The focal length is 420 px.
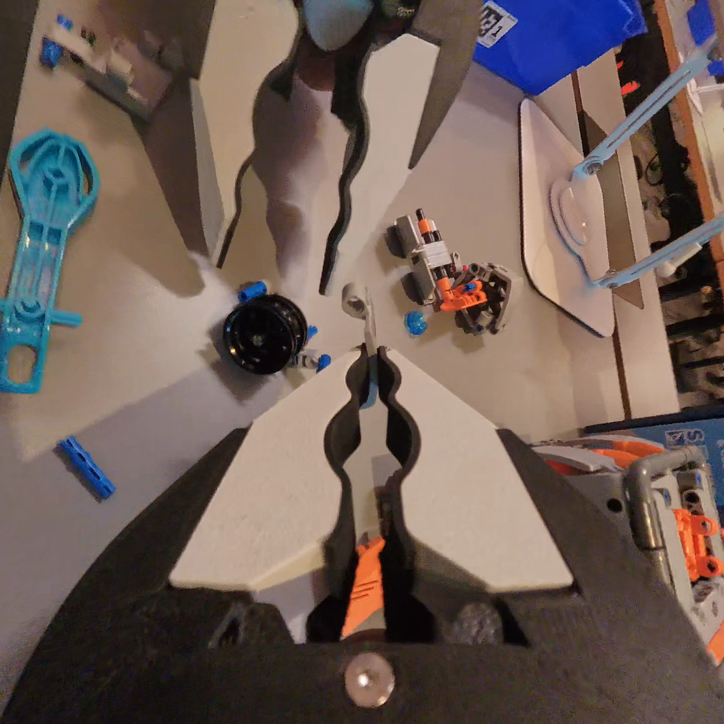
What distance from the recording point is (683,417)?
30.6 centimetres

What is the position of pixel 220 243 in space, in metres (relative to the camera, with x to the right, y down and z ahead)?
(-0.057, -0.047, 0.176)

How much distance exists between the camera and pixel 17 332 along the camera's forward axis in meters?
0.14

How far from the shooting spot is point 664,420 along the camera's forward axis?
1.033ft

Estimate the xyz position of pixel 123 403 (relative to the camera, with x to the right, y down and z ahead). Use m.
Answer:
(-0.090, 0.017, 0.161)

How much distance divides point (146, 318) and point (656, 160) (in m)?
2.17

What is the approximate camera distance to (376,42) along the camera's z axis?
0.17m

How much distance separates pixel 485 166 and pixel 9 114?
325 millimetres

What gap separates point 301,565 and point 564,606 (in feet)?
0.13

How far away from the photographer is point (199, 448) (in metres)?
0.17

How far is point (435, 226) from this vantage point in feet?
1.01

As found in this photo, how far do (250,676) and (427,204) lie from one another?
1.003 feet

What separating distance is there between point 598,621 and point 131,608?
66mm

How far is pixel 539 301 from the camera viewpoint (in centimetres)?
37.5

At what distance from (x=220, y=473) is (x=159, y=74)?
204 mm

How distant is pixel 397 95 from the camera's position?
16.5cm

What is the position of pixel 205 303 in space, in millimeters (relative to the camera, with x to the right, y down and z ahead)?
(-69, -25, 191)

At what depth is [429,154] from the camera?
323 mm
